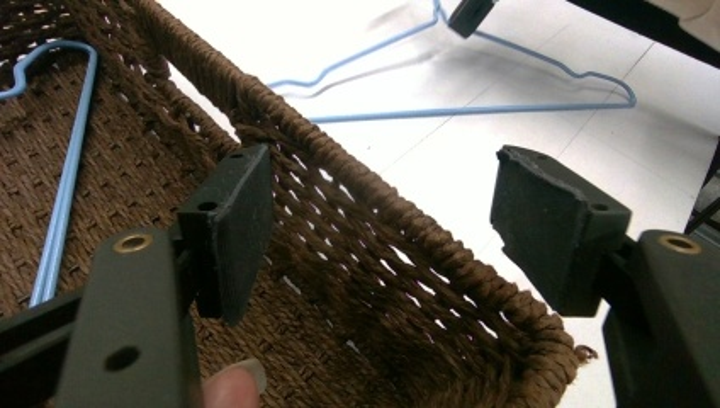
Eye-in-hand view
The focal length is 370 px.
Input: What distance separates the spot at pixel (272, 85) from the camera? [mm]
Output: Its depth is about 318 mm.
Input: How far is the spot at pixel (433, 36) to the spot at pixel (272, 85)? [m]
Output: Around 0.196 m.
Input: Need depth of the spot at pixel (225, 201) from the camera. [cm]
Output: It's roughly 7.9 cm from the lens.
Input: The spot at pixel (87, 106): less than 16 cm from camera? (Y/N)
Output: N
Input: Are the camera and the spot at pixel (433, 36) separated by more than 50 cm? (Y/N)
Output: N
